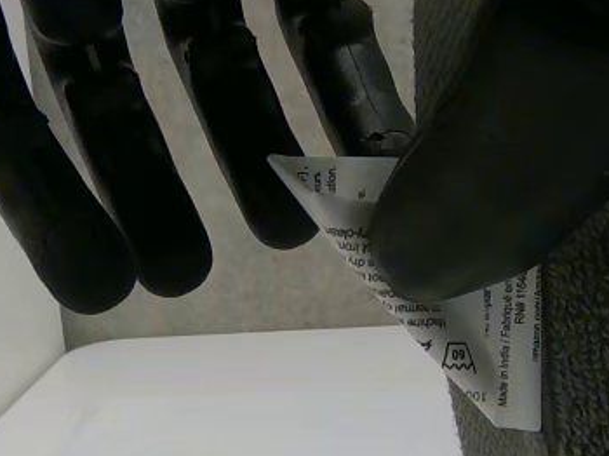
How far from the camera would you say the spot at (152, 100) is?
The camera sees the spot at (152, 100) at a depth of 609 mm.
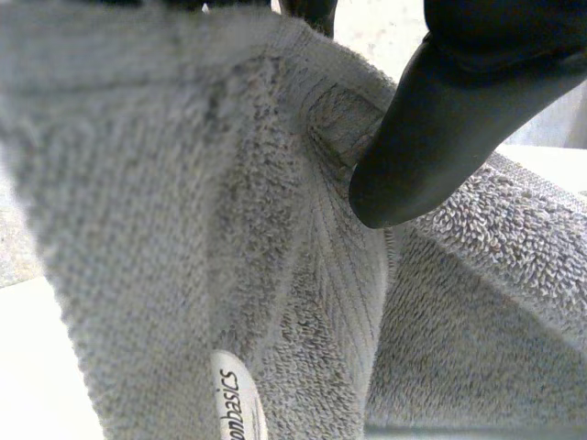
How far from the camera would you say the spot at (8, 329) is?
The camera sees the spot at (8, 329) at a depth of 406 mm.
